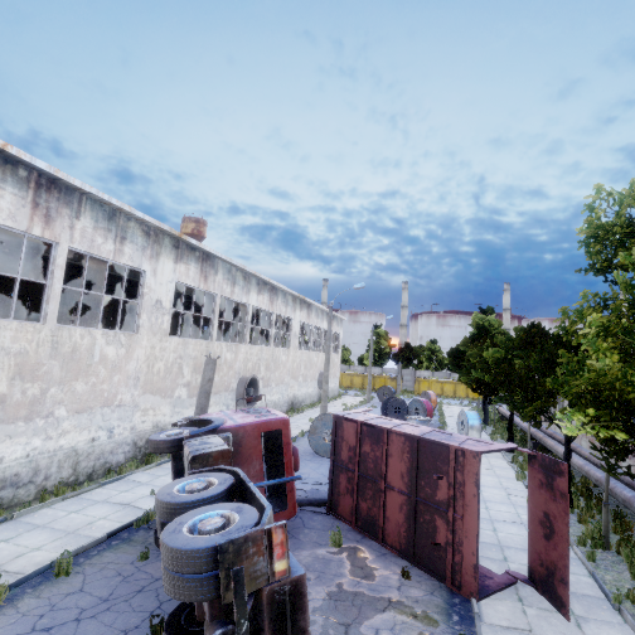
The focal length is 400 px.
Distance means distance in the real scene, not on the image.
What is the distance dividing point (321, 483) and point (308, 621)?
37.0 ft

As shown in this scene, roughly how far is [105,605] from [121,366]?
938 centimetres

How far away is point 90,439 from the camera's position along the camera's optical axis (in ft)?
48.4

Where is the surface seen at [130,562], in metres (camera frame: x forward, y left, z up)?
(9.66, 4.30, -5.63)

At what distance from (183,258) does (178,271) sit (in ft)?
2.37

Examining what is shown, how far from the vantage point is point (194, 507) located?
6.38m

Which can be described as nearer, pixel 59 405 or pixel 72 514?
pixel 72 514

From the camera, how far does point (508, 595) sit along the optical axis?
9.13 meters

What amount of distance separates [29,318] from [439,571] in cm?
3372

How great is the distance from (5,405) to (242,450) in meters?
6.99

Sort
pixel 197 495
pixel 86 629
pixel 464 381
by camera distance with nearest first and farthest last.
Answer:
pixel 197 495
pixel 86 629
pixel 464 381

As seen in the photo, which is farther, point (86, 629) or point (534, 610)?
point (534, 610)

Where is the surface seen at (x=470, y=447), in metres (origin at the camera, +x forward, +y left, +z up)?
(9.27, -3.52, -2.98)

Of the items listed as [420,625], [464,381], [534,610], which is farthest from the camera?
[464,381]

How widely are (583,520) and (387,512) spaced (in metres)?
7.64

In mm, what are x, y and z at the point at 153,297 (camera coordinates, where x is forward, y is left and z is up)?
(17462, 7022, 857)

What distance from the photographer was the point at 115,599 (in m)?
8.29

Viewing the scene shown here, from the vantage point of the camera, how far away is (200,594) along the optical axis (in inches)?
193

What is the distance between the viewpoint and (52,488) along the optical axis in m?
13.4

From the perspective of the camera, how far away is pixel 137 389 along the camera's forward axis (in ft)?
55.5

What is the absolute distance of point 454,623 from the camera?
26.5 ft

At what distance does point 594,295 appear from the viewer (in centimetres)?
876

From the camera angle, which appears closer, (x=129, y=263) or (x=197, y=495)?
(x=197, y=495)
